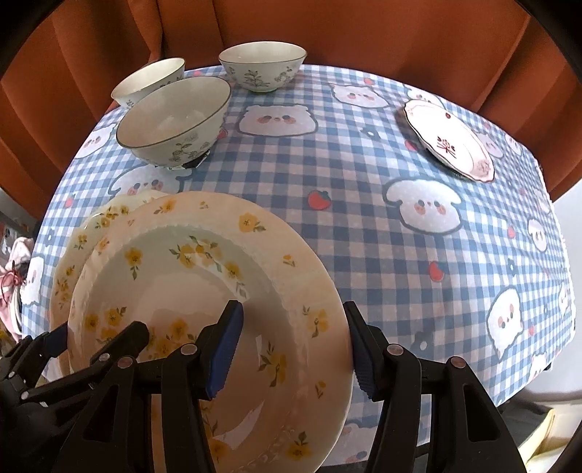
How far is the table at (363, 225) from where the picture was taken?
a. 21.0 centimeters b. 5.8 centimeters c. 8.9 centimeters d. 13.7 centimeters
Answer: a
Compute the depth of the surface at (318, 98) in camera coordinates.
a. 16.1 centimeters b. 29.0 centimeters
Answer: b
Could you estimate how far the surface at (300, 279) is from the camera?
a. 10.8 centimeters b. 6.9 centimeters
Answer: a
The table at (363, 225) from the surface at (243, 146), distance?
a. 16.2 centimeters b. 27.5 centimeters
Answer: a
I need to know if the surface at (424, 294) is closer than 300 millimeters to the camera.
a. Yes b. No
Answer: a
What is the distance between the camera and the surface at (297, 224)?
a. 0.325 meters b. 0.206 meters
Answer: b
